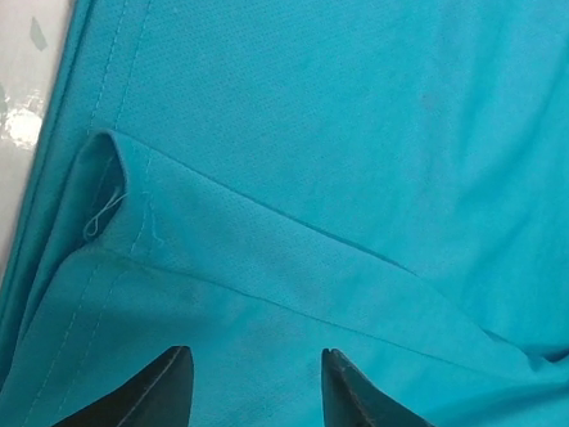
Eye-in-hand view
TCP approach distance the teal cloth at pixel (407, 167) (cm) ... 11.2
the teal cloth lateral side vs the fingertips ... right
